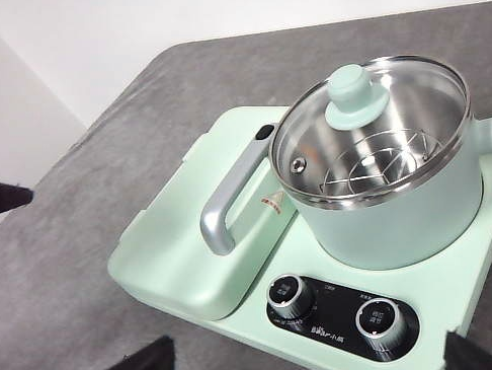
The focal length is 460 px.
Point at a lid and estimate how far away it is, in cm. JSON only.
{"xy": [376, 129], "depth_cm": 34.4}
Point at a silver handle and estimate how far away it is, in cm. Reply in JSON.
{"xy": [218, 238], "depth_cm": 39.6}
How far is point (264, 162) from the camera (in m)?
0.442
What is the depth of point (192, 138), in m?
0.745
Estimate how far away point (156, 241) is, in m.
0.459
